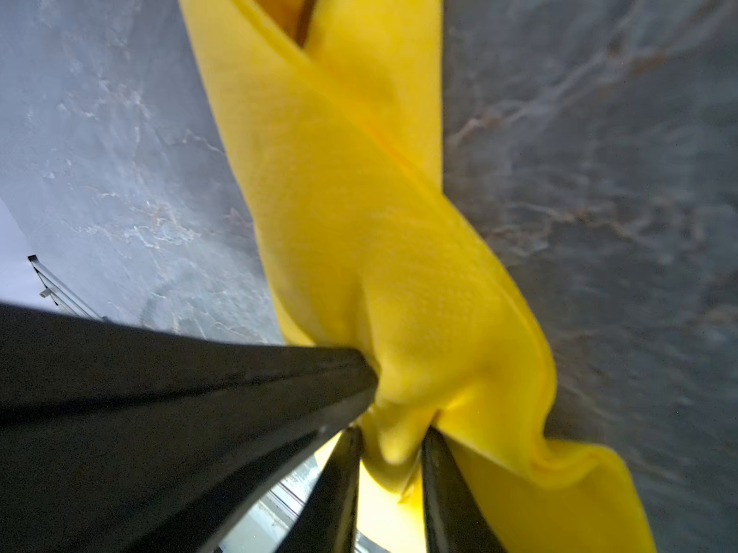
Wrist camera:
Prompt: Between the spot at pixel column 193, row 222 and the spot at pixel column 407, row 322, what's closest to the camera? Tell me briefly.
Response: Looks like the spot at pixel column 407, row 322.

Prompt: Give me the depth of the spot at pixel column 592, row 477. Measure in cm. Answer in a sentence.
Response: That's 6.3 centimetres.

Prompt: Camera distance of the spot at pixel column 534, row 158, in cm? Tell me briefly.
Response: Somewhere near 4.9 centimetres.

